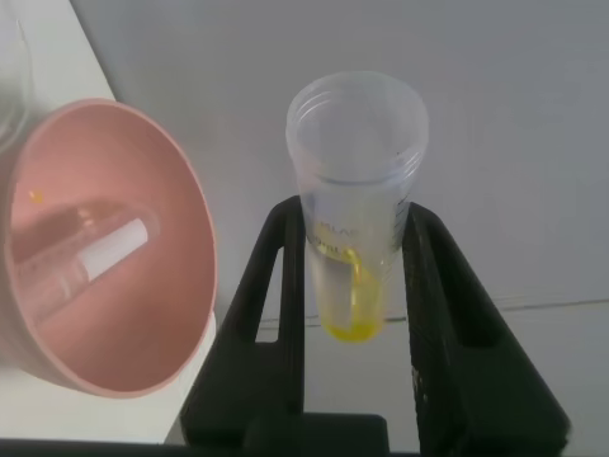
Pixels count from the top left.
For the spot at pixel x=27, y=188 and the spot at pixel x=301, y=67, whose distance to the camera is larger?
spot at pixel x=301, y=67
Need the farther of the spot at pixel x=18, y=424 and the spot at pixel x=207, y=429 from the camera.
spot at pixel x=18, y=424
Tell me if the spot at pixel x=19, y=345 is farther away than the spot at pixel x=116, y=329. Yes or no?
No
